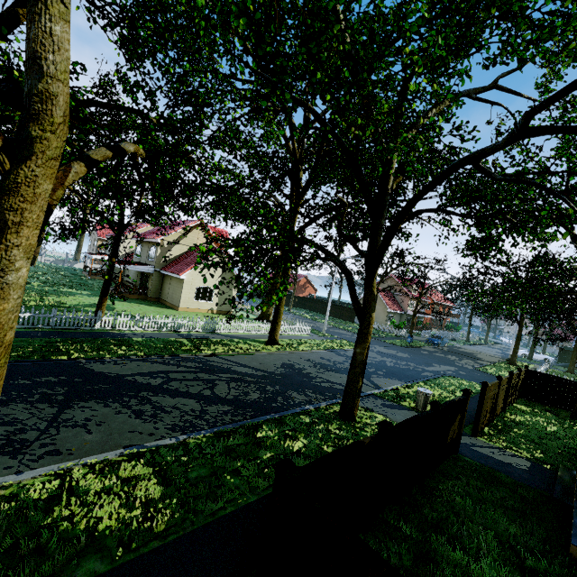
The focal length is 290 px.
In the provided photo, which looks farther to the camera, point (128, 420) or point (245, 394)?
point (245, 394)

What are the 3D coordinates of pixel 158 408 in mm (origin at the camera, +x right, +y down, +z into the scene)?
(-4209, 3888, 9320)

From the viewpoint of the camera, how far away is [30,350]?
11789mm

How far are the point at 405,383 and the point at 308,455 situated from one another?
12.0 metres

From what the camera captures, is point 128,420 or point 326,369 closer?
point 128,420

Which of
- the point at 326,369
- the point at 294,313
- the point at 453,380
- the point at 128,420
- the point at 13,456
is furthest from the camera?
the point at 294,313

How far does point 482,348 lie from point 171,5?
5802 cm

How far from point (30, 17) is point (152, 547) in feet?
25.0

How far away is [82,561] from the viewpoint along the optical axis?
434cm

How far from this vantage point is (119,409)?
8.83 m

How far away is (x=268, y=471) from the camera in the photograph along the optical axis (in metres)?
7.10

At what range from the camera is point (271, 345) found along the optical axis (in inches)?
824

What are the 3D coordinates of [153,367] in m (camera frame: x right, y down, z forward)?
(-5.95, 3.48, 12.73)

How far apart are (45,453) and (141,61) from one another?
14053 mm

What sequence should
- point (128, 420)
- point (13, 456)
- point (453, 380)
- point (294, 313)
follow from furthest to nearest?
point (294, 313)
point (453, 380)
point (128, 420)
point (13, 456)

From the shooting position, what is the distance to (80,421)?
7.89 m

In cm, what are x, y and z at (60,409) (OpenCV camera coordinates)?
(-650, 346, 824)

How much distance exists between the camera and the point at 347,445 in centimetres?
500

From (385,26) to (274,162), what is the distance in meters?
16.4

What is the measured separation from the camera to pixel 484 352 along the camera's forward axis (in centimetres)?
4322

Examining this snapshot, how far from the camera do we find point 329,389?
1433 cm

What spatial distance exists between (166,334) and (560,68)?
77.1 ft
